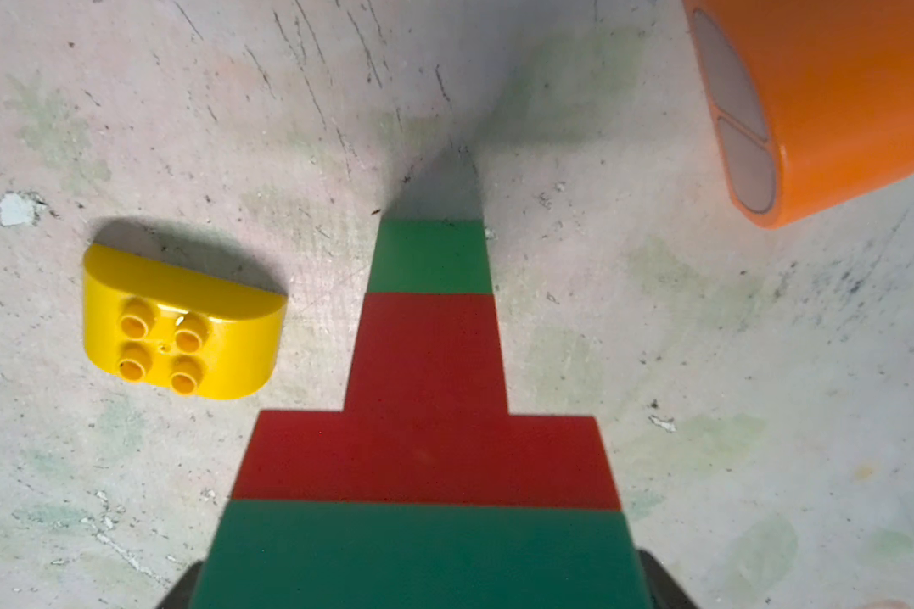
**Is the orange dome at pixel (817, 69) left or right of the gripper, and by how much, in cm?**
Right 8.4 centimetres

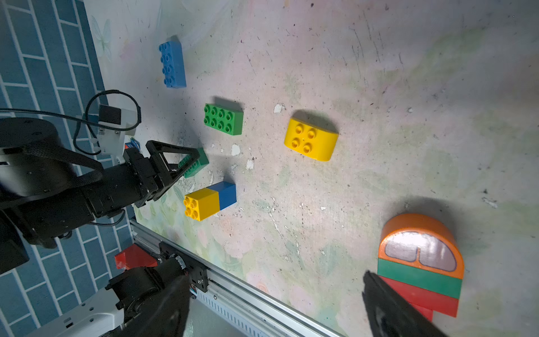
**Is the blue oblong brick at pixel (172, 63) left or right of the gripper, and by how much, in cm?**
Left 17.2 centimetres

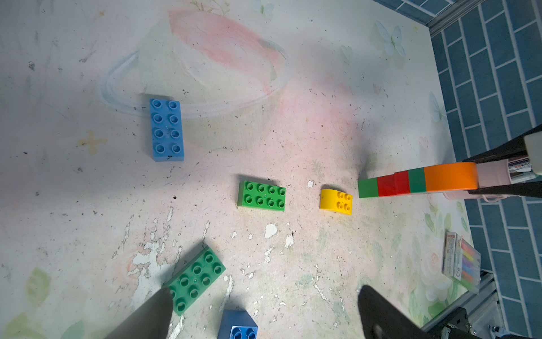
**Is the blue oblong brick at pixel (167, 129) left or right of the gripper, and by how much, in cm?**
Left 11.1 centimetres

